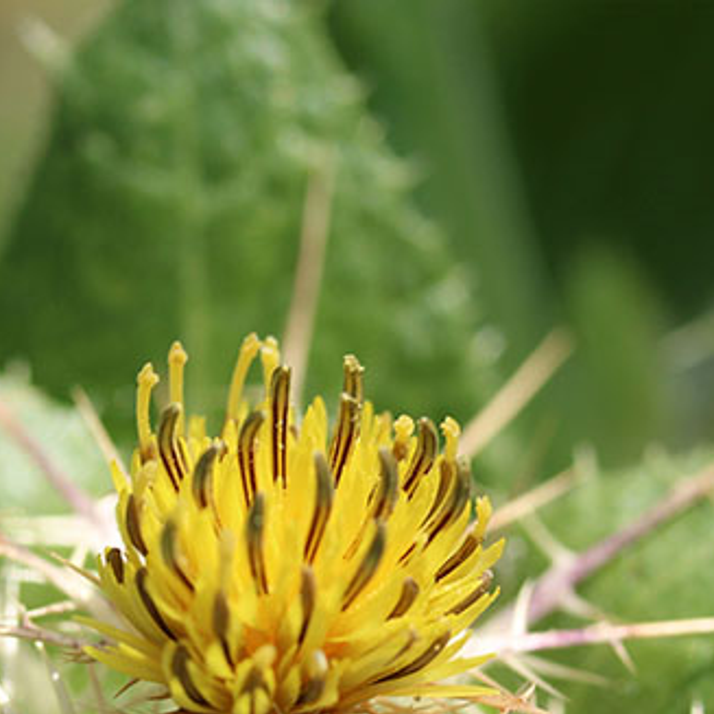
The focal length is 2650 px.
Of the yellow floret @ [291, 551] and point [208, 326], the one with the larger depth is point [208, 326].
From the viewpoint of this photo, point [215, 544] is 124 mm away.
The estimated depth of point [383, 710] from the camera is 128 mm.
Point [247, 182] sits 161 mm from the camera.
